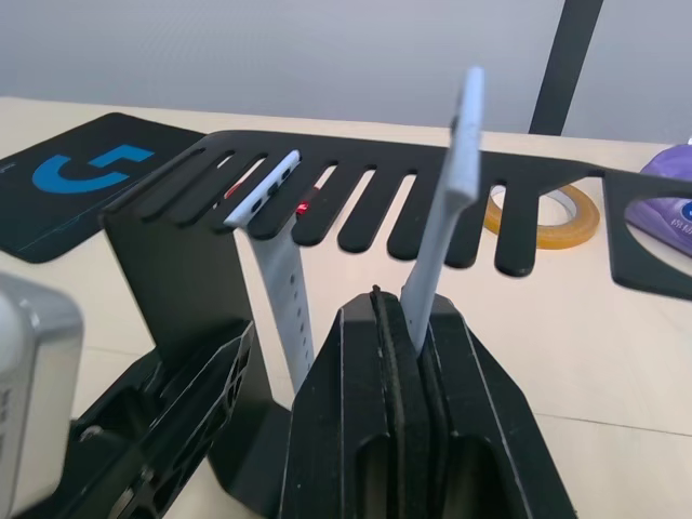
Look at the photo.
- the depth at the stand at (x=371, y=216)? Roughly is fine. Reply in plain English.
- From the look of it, the stand at (x=371, y=216) is 8cm from the camera.
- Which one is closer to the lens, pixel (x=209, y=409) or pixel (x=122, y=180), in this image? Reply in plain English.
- Of pixel (x=209, y=409) and pixel (x=122, y=180), the shallower in depth is pixel (x=209, y=409).
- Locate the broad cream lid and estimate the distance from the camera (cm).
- I don't see a broad cream lid.
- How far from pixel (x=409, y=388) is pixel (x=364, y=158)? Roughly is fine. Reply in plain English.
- Pixel (x=364, y=158) and pixel (x=409, y=388) sit about 6cm from each other.
